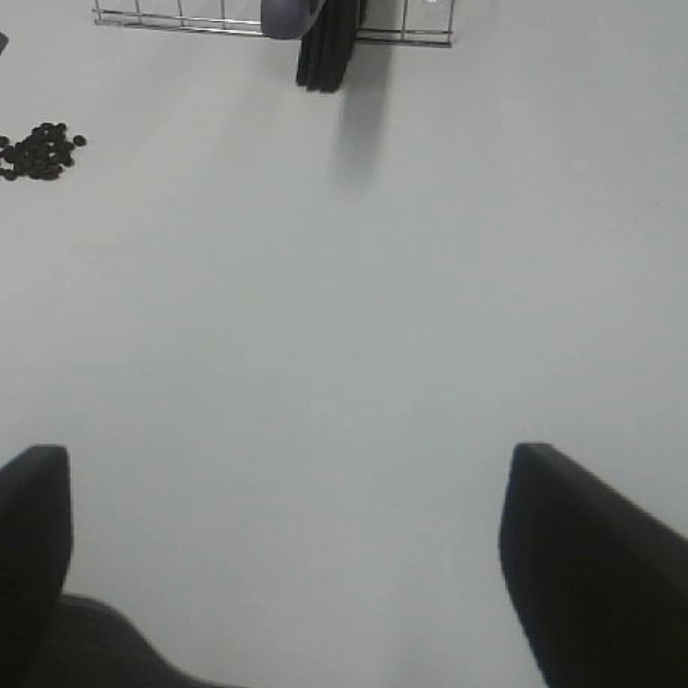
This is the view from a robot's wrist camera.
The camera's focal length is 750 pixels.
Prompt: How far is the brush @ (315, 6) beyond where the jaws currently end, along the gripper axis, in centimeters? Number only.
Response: 33.6

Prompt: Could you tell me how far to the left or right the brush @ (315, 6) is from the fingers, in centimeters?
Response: 2.3 right

